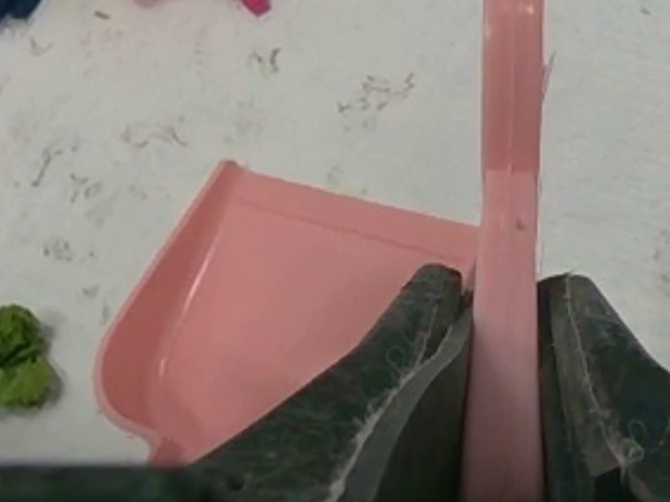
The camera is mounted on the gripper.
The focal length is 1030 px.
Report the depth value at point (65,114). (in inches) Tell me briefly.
Point (65,114) sits 22.2 in from the camera.
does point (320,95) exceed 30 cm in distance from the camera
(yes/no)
Yes
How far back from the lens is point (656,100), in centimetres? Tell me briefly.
Point (656,100) has a depth from the camera of 40.0 cm.
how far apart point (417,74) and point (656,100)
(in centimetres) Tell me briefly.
The distance from point (417,74) to point (656,100) is 11.4 cm.
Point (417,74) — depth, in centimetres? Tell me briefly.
Point (417,74) is at a depth of 46.3 cm.
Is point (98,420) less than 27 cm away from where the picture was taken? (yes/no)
No
